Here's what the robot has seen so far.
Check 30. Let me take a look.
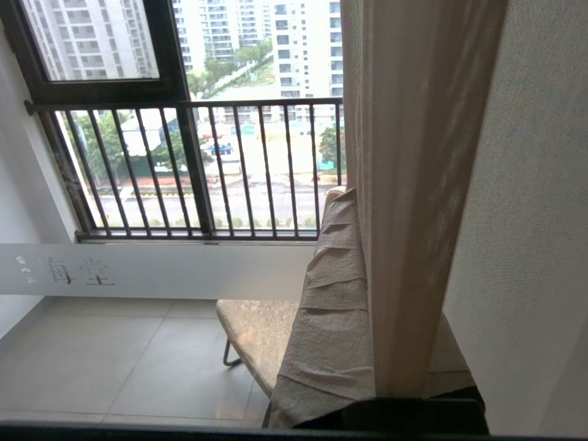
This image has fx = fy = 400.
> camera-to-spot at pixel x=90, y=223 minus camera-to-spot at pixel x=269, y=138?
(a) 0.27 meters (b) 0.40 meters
(b) 0.40 meters
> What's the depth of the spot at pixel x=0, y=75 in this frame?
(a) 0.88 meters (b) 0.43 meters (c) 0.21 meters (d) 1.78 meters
(d) 1.78 meters
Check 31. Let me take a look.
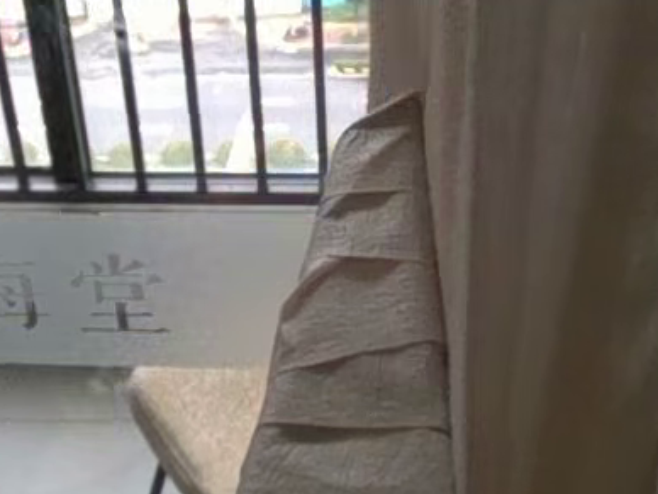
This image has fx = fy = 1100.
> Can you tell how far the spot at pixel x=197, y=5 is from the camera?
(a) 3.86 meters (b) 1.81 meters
(b) 1.81 meters
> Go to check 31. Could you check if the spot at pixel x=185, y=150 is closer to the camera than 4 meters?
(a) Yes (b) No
(a) Yes
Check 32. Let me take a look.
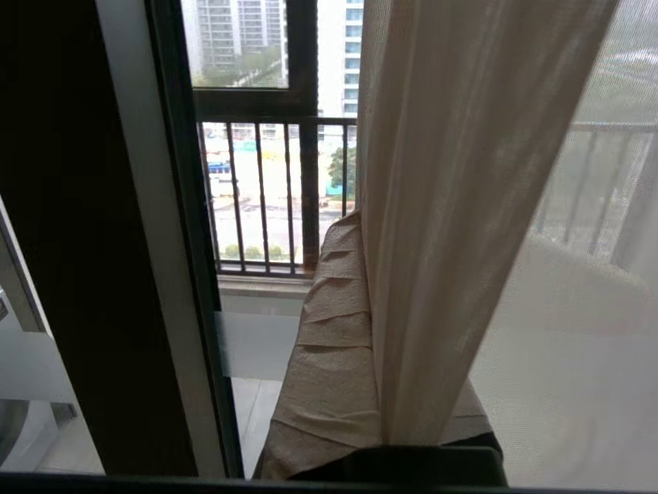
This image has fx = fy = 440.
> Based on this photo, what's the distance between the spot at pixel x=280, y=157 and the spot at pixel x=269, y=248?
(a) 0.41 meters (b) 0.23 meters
(a) 0.41 meters
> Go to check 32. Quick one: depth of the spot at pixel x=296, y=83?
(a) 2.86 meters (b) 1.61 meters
(b) 1.61 meters
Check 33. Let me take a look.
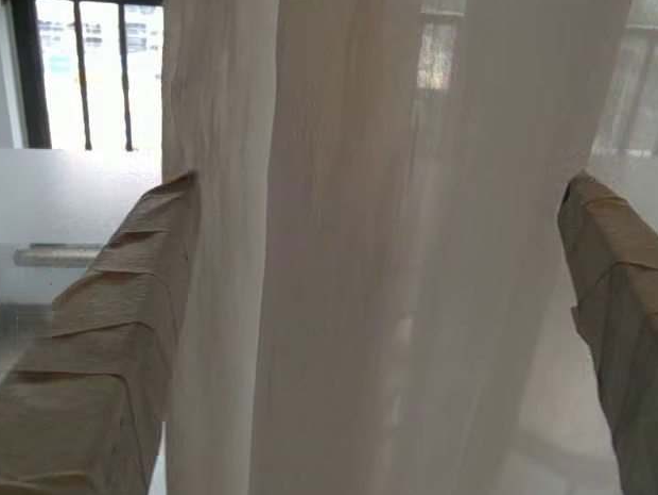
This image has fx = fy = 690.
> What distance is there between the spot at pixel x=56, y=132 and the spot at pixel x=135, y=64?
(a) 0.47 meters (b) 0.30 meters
(b) 0.30 meters
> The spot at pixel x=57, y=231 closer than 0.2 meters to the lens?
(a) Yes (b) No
(b) No
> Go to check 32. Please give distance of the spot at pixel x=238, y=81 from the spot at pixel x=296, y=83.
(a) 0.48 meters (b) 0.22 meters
(b) 0.22 meters
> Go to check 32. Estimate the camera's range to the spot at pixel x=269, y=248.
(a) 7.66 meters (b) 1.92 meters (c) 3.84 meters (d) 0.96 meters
(b) 1.92 meters
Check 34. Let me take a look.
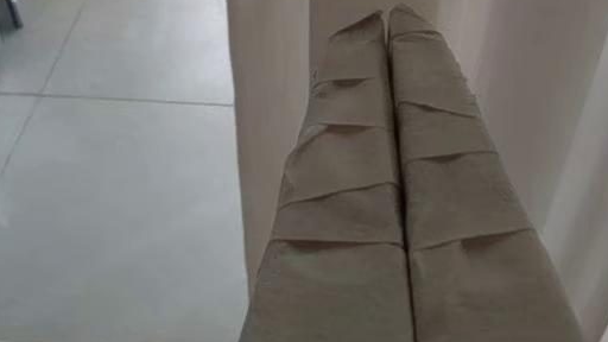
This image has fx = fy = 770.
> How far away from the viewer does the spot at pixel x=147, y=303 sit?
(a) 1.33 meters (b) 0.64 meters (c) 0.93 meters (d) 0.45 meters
(a) 1.33 meters
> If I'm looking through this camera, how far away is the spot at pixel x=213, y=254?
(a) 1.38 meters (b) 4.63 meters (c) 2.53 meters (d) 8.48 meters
(a) 1.38 meters
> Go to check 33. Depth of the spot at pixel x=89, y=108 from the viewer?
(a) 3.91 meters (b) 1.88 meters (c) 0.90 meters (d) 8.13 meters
(b) 1.88 meters
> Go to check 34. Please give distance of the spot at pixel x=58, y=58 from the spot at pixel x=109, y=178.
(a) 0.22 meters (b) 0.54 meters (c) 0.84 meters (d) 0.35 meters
(d) 0.35 meters
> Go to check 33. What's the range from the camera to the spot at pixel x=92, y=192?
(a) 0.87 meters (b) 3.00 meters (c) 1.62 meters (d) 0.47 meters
(d) 0.47 meters
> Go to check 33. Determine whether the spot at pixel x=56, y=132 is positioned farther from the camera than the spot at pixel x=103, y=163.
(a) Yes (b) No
(a) Yes
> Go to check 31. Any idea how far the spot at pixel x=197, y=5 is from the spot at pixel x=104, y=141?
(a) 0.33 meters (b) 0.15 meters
(a) 0.33 meters
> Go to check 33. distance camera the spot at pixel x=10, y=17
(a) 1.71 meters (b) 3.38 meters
(a) 1.71 meters
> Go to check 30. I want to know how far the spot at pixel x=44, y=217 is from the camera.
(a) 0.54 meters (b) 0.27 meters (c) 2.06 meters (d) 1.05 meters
(c) 2.06 meters
